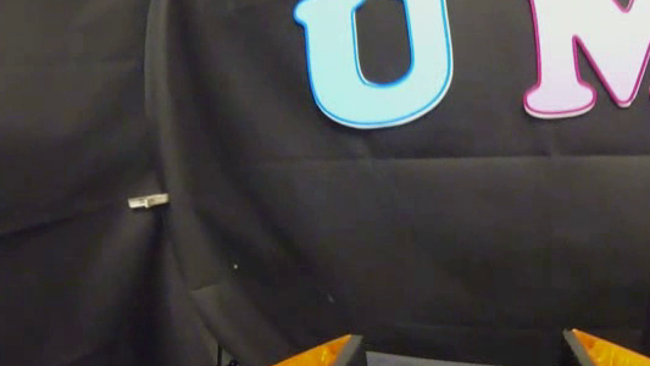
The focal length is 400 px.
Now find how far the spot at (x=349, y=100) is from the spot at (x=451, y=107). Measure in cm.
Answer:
19.5 centimeters
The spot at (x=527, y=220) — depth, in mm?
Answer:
591 millimeters
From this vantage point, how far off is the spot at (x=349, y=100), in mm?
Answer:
721 millimeters
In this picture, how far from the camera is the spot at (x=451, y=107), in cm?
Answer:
62.0 centimeters
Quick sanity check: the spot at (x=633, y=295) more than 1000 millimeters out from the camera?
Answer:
Nope
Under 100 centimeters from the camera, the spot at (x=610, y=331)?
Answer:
Yep
